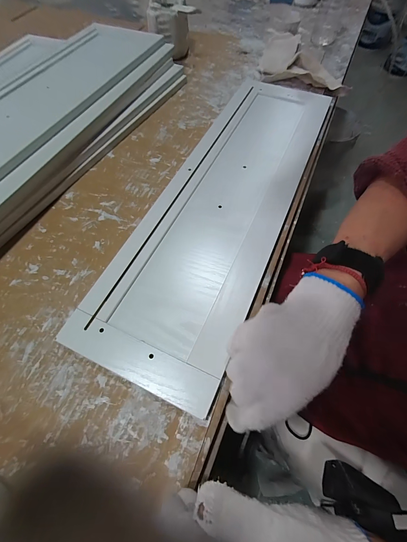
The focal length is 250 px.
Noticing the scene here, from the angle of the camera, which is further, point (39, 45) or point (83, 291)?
point (39, 45)

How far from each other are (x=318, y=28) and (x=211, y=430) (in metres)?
0.87

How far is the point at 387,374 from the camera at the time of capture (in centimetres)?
27.0

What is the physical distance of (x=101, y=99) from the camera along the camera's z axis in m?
0.42

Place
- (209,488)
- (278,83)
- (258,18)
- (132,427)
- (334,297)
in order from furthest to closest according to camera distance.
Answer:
(258,18) > (278,83) > (132,427) > (334,297) > (209,488)

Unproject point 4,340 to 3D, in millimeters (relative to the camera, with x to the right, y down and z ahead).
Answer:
(-224, 78, 277)

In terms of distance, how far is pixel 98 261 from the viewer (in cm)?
32.4

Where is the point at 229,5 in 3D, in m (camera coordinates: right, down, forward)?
(0.082, -0.837, 0.775)

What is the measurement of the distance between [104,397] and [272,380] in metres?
0.17

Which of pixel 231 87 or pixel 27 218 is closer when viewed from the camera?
pixel 27 218

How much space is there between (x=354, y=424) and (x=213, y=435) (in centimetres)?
21.5

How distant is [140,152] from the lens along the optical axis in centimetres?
42.5

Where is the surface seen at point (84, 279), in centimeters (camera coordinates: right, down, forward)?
(-15.1, 1.1, 31.2)

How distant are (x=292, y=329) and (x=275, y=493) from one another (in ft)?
1.56

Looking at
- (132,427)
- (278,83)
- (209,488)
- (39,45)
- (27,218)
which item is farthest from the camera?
(39,45)

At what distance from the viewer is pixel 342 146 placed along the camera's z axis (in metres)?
1.15

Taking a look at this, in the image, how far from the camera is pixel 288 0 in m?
0.77

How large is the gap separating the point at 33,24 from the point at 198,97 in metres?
0.69

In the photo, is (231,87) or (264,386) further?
(231,87)

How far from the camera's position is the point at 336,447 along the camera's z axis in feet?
1.19

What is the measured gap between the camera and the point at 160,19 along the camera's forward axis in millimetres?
514

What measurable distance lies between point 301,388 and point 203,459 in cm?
12.3

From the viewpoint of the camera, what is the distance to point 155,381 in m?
0.24
